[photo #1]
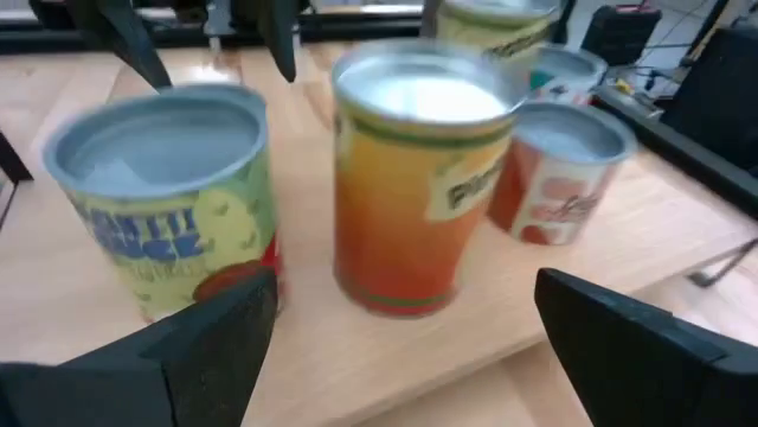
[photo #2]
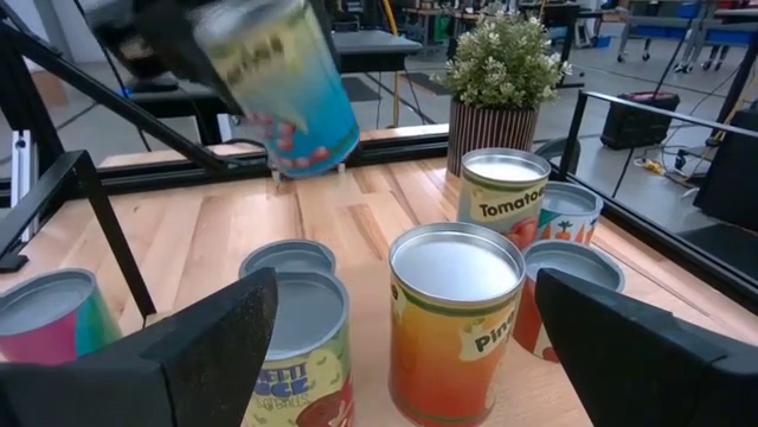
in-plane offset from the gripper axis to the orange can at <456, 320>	2.5 cm right; 4.8 cm down
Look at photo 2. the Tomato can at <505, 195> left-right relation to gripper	right
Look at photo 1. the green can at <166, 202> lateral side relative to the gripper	left
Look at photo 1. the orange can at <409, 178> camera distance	12.2 cm
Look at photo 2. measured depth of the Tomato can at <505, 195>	27.6 cm
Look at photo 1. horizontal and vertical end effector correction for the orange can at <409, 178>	0.0 cm left; 2.4 cm up
